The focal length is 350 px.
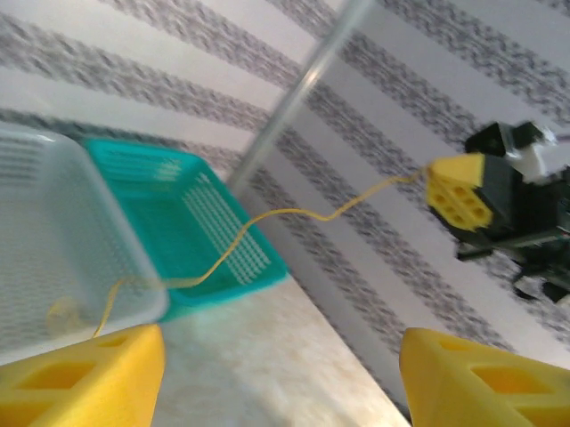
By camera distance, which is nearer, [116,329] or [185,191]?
[116,329]

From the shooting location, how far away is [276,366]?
0.597m

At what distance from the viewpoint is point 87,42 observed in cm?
51.7

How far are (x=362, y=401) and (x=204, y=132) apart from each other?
0.655 metres

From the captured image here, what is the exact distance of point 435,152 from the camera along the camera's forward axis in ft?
2.328

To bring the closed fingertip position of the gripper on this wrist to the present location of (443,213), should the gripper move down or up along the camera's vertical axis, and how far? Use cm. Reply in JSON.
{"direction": "up", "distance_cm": 3.6}

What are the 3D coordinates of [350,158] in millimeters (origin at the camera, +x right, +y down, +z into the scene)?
(166, -134, 817)

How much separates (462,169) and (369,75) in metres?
0.583

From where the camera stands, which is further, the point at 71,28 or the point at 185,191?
the point at 185,191

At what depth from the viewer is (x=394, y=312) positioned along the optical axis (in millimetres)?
770

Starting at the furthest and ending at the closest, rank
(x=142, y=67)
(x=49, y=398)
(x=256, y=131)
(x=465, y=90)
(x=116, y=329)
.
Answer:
1. (x=256, y=131)
2. (x=465, y=90)
3. (x=142, y=67)
4. (x=116, y=329)
5. (x=49, y=398)

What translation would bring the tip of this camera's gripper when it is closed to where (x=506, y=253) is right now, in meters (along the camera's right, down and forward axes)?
(0.197, -0.002, 0.208)

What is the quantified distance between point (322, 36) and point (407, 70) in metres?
0.216

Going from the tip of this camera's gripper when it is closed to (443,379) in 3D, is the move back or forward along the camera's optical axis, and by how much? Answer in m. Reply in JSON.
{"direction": "back", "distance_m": 0.023}

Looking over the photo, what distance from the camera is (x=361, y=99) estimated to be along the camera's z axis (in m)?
0.794

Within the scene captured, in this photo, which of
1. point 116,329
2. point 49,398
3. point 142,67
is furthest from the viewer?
point 142,67

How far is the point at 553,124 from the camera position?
599mm

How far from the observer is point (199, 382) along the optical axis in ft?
1.611

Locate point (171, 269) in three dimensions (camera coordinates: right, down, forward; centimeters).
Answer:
(-18.9, 9.2, 61.4)

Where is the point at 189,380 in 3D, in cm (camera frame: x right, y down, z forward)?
(-12.5, 22.8, 48.4)

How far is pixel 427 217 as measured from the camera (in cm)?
72.3

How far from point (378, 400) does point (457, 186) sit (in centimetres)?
57.2

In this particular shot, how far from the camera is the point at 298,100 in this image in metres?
0.875

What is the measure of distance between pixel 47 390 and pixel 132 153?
2.112 ft

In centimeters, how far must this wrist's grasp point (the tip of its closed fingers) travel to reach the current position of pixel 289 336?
61.4

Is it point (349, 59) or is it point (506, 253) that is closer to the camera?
point (506, 253)

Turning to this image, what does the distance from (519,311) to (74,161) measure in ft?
2.652
